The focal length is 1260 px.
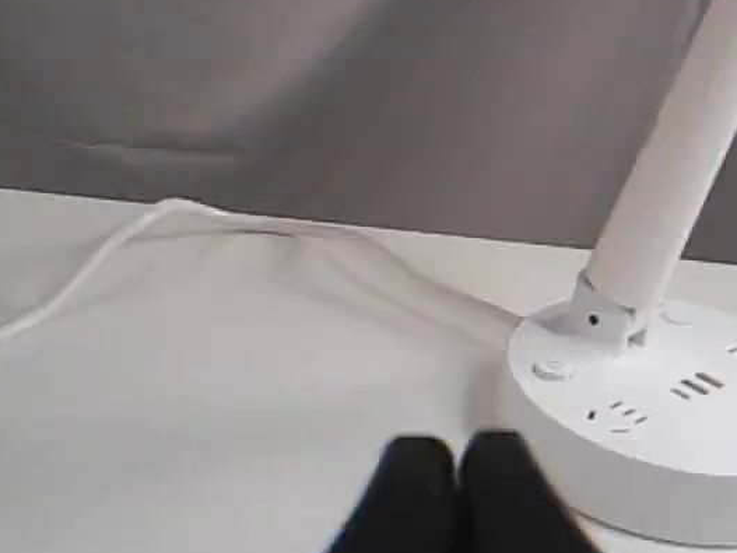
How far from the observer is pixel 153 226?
26.80 inches

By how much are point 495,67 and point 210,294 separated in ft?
2.737

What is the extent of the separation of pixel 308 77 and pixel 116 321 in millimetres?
863

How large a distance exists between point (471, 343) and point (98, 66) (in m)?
0.943

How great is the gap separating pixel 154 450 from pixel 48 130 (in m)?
1.027

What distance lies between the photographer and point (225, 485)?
485 millimetres

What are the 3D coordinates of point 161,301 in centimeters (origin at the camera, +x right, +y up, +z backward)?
(-9.8, -1.2, -60.9)

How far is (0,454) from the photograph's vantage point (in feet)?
1.608

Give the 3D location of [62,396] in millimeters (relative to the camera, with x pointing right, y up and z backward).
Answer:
(-125, -49, -529)

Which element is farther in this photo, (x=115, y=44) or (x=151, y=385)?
(x=115, y=44)

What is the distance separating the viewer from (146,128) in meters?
1.450

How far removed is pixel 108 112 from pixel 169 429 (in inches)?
38.93

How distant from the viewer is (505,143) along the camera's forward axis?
55.83 inches

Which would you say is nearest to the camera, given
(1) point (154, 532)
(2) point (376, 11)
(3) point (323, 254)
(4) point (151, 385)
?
(1) point (154, 532)

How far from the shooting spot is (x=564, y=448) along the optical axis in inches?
19.10

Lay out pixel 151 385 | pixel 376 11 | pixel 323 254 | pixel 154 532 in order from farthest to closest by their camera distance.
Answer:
pixel 376 11
pixel 323 254
pixel 151 385
pixel 154 532

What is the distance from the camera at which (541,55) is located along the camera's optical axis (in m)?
1.380

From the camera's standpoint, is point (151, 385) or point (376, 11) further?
point (376, 11)

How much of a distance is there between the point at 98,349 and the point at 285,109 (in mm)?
891

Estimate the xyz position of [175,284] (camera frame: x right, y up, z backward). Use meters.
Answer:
(-0.095, -0.004, -0.628)

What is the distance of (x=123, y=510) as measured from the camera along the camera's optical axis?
466 mm

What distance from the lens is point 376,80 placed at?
4.620 feet

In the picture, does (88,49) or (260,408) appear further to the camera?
(88,49)
